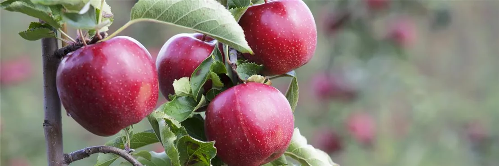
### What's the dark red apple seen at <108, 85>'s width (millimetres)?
About 76 mm.

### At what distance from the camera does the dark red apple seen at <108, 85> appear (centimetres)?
About 63.7 cm.

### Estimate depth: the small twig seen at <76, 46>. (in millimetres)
About 650 mm.

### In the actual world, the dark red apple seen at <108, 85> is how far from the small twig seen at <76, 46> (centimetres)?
About 4.3 cm.

